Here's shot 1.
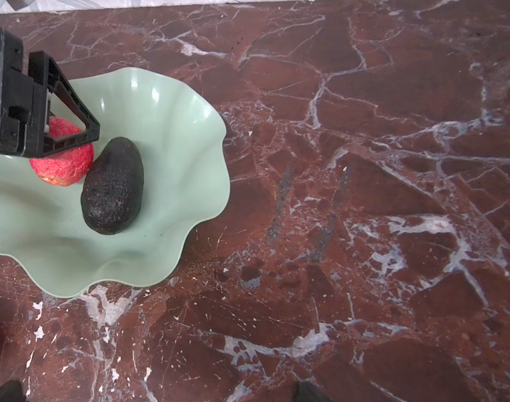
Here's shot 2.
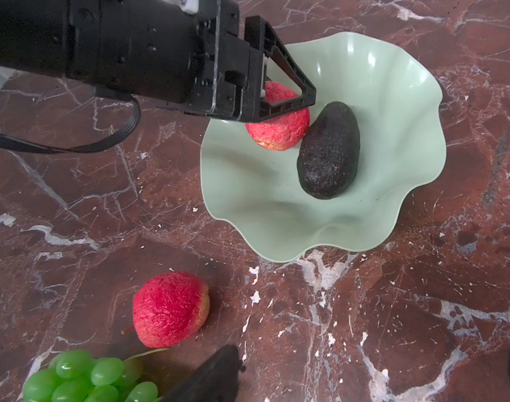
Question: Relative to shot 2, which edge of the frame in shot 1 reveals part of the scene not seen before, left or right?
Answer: Right.

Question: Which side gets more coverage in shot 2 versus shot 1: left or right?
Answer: Left.

